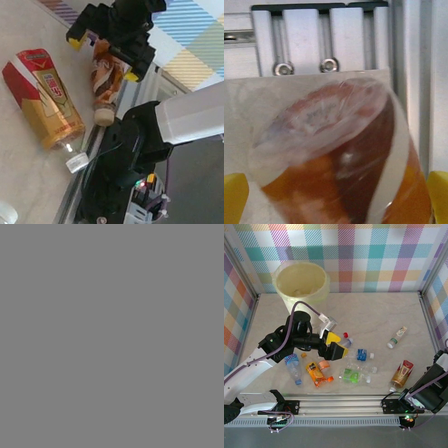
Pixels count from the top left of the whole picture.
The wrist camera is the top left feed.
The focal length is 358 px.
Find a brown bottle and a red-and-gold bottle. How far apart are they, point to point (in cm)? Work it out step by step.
Brown bottle: at (106, 74), depth ≈ 57.8 cm
Red-and-gold bottle: at (43, 101), depth ≈ 48.0 cm
Gap in the image plane ≈ 9.8 cm
Depth gap = 57.8 - 48.0 = 9.8 cm
Total distance = sqrt(gap in the image plane^2 + depth gap^2) = sqrt(9.8^2 + 9.8^2) = 13.9 cm
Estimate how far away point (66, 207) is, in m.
0.483
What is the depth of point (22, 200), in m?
0.453
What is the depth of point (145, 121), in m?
0.455
